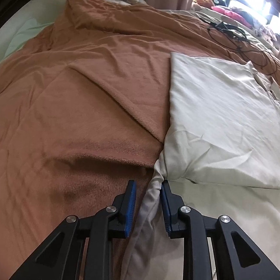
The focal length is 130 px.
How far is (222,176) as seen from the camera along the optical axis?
114mm

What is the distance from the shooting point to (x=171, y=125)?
0.147 meters

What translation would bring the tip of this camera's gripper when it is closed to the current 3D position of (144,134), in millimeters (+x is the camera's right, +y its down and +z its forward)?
(1, -51, 31)

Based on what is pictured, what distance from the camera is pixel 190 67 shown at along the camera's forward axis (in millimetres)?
239

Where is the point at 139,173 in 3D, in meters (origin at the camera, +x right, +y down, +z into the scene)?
(-0.001, 0.033, 0.132)

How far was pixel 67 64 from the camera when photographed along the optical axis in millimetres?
260

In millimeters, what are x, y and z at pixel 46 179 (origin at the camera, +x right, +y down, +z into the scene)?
(-107, 42, 119)

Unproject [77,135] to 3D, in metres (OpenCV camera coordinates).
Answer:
(-0.078, -0.007, 0.154)

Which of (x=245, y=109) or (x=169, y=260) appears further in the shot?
(x=245, y=109)

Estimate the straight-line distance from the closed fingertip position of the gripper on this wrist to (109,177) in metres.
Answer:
0.038

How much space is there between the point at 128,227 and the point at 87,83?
229 mm

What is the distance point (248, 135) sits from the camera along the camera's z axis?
0.529 feet

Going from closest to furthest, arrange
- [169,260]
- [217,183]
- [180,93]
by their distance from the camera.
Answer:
1. [169,260]
2. [217,183]
3. [180,93]

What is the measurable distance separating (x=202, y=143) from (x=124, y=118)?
9.9 centimetres

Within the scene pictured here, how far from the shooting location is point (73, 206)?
0.352ft

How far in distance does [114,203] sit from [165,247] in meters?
0.064

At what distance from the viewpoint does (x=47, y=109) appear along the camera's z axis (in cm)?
18.1

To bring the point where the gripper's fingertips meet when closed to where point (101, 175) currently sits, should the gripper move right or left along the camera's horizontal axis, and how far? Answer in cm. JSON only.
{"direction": "left", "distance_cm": 4.5}

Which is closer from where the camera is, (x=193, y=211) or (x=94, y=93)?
(x=193, y=211)

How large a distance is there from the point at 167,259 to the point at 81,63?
37.6 centimetres

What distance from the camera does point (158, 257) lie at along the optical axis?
3.11 inches

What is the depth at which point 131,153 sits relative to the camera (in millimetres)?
143

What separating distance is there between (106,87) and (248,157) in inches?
9.32

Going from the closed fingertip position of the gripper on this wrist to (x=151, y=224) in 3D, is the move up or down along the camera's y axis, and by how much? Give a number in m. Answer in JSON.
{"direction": "down", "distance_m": 0.020}

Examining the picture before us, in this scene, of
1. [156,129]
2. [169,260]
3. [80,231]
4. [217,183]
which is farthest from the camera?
[156,129]

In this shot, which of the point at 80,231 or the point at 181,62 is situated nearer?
the point at 80,231

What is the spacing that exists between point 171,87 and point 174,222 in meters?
0.187
